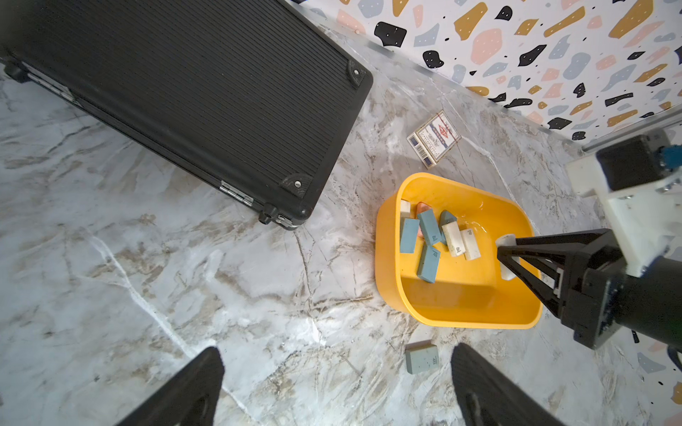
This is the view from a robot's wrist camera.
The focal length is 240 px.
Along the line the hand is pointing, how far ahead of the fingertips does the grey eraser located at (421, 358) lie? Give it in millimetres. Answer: 131 millimetres.
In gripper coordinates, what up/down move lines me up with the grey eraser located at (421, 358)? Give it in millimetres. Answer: Down: 188 millimetres.
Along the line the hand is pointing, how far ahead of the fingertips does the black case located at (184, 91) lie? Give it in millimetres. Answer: 169 millimetres.
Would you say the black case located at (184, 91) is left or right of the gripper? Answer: Left.
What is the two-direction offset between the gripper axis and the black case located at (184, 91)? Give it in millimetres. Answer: Left: 131 millimetres / up: 88 millimetres.
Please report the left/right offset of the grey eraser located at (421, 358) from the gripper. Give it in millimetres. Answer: Right: 104 millimetres.
